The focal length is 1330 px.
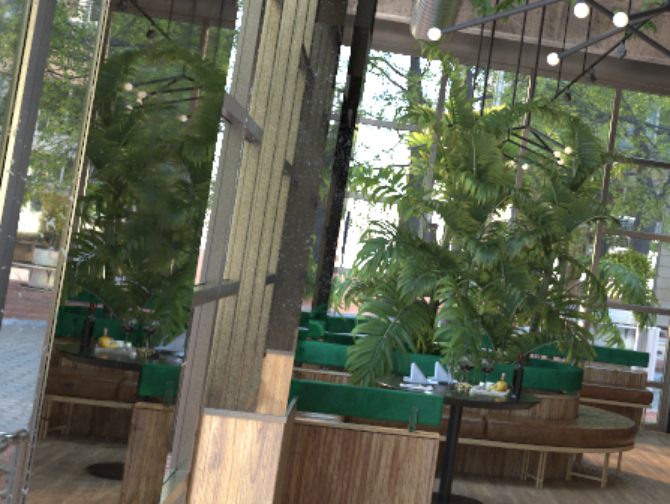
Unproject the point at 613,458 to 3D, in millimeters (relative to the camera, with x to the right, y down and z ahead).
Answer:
(2491, 1873, 11911)

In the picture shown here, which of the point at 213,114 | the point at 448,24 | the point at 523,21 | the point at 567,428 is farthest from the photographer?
the point at 523,21

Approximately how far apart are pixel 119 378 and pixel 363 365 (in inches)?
325

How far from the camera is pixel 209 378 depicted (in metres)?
6.43

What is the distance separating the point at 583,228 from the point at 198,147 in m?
12.7

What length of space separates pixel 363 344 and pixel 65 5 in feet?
28.8

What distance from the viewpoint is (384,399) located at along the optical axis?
7.44 m

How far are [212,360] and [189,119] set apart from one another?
4.38m

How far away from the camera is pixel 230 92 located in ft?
20.2

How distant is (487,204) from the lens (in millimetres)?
10777

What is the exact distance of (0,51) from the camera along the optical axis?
1.45 metres

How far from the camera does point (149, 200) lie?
188cm

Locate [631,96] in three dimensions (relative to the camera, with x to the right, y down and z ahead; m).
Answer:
(3.27, -1.73, 14.55)

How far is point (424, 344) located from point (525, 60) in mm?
5070

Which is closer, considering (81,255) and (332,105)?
(81,255)

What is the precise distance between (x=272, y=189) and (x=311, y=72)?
578mm

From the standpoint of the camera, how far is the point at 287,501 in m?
7.43

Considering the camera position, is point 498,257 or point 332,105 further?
point 498,257

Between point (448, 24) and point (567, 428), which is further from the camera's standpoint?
point (448, 24)

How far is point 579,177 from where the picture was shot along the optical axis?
35.7 feet

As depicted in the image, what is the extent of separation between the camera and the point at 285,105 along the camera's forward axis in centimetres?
641

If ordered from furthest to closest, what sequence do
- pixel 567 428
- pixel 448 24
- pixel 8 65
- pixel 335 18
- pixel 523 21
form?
pixel 523 21, pixel 448 24, pixel 567 428, pixel 335 18, pixel 8 65

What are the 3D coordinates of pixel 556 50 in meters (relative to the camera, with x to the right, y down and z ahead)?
(2.40, -2.22, 14.48)
